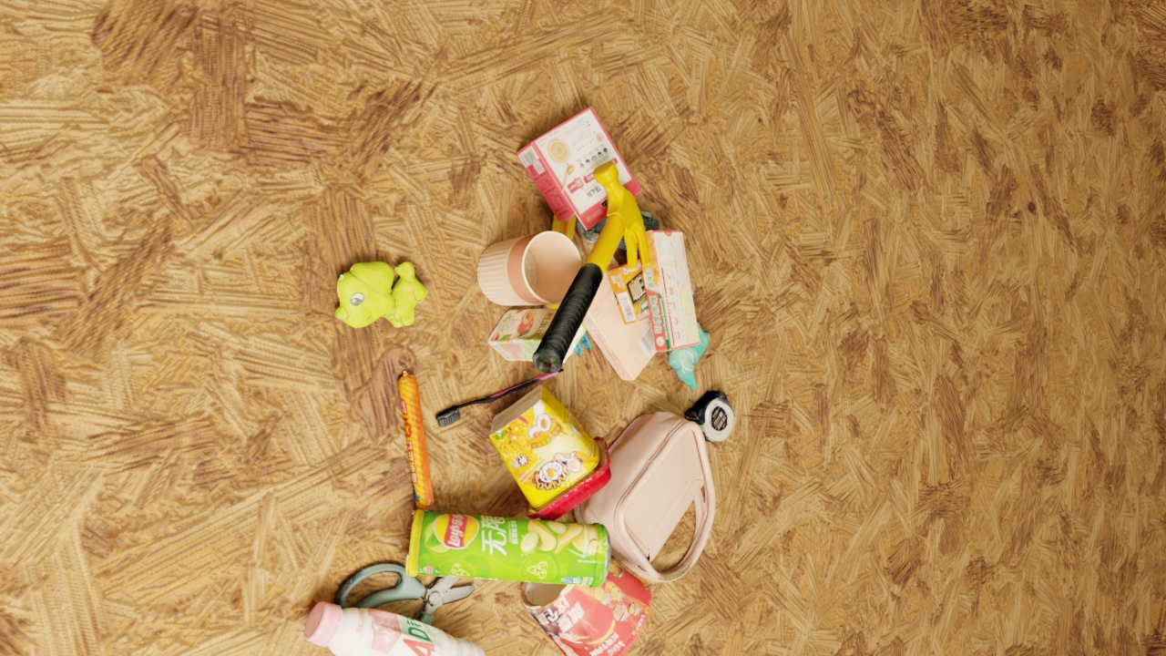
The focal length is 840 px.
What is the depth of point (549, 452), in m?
0.925
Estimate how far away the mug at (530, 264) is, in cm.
98.7
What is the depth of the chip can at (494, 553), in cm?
92.1
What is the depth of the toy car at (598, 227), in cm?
111.0
